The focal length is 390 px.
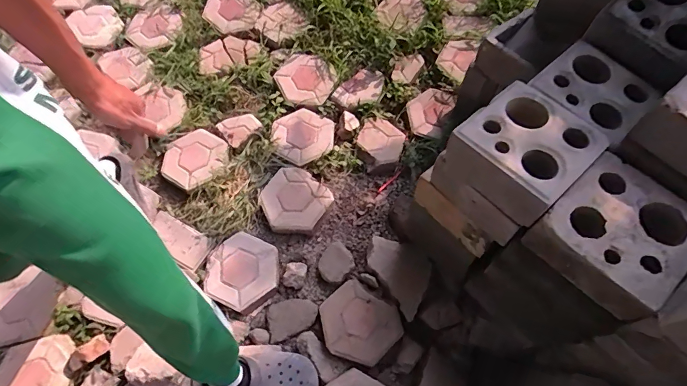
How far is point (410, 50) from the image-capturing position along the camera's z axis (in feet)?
4.427

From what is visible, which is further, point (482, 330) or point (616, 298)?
point (482, 330)

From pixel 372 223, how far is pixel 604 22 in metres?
0.711

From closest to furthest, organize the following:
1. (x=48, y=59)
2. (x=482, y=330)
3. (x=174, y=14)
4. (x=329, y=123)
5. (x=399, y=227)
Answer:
(x=48, y=59) < (x=482, y=330) < (x=399, y=227) < (x=329, y=123) < (x=174, y=14)

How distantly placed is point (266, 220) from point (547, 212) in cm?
75.2

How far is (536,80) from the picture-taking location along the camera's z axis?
2.512 feet

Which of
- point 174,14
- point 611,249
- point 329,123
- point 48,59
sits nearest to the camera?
point 48,59

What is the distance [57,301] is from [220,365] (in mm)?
662

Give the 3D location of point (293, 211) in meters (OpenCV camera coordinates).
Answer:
(-0.143, 0.054, 1.126)

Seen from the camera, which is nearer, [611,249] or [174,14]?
[611,249]

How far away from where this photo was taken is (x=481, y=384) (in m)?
0.914

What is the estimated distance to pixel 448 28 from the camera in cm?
140.9

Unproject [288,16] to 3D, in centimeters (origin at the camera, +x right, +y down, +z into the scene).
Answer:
(-19.8, -63.3, 140.9)

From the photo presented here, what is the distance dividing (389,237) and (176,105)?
0.822m

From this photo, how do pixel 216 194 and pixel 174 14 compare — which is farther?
pixel 174 14

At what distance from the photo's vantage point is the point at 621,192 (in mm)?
653

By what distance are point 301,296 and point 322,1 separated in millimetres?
978

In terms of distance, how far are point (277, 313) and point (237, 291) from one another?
4.87 inches

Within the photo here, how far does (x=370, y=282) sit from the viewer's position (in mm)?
1070

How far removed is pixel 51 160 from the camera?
0.410 metres

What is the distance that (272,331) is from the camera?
1037 millimetres

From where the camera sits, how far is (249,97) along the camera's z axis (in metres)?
1.319

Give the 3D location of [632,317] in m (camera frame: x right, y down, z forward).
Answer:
(0.449, 0.194, 0.612)
